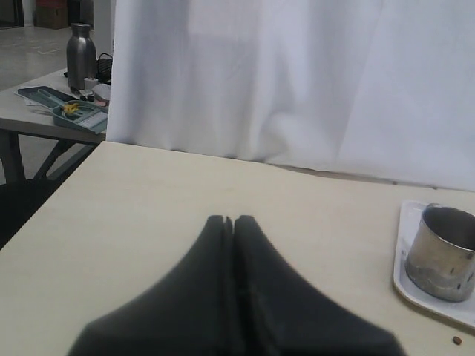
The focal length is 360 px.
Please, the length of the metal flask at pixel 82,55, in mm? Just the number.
171

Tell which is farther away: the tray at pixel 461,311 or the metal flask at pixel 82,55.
metal flask

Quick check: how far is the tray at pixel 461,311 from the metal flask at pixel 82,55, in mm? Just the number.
977

